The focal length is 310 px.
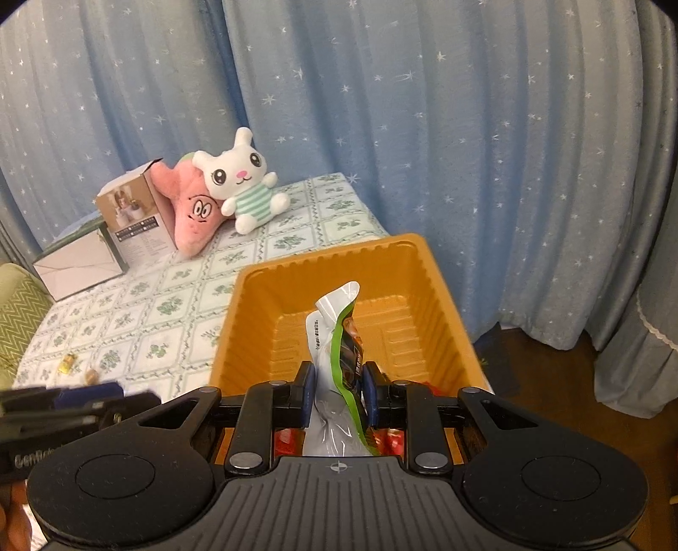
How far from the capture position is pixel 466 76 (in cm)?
56.7

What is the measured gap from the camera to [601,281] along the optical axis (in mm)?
801

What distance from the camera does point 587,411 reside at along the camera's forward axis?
84.7 cm

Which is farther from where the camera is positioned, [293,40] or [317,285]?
[293,40]

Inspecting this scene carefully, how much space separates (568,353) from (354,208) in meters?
1.105

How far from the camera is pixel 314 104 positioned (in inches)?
25.40

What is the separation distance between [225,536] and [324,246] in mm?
469

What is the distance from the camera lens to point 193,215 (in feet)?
1.854

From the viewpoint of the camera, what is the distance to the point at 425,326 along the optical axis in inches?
12.14

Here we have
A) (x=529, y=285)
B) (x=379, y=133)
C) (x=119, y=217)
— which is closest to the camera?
(x=119, y=217)

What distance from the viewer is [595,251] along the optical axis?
2.462ft

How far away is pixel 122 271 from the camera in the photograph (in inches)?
23.20

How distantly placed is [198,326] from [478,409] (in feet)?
1.342

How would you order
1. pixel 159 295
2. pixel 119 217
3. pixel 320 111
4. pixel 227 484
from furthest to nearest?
1. pixel 320 111
2. pixel 119 217
3. pixel 159 295
4. pixel 227 484

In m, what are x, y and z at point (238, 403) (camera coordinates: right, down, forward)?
(-0.030, 0.033, 0.089)

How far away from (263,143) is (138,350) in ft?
1.788

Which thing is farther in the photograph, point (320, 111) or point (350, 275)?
point (320, 111)

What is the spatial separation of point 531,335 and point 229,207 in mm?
1183

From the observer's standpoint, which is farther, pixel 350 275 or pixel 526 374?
pixel 526 374

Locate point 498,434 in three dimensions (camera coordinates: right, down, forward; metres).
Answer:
(0.037, 0.033, 0.062)

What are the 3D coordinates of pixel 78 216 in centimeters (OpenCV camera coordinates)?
(-100.1, -29.7, 89.6)

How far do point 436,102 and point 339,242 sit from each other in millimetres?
471

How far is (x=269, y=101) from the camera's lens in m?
0.623
